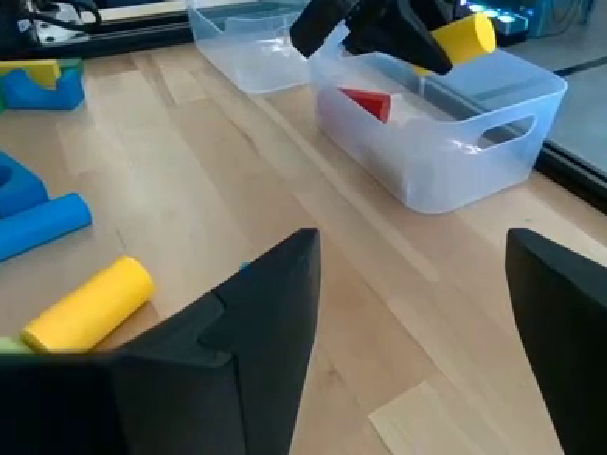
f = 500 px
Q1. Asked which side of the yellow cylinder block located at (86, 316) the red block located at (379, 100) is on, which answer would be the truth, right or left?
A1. right

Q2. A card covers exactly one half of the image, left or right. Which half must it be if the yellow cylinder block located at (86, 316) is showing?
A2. right

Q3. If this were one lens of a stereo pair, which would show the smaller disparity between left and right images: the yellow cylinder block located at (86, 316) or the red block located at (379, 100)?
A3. the red block

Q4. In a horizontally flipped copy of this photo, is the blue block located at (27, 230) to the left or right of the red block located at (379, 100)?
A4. right

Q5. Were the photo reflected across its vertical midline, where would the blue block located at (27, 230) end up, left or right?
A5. right

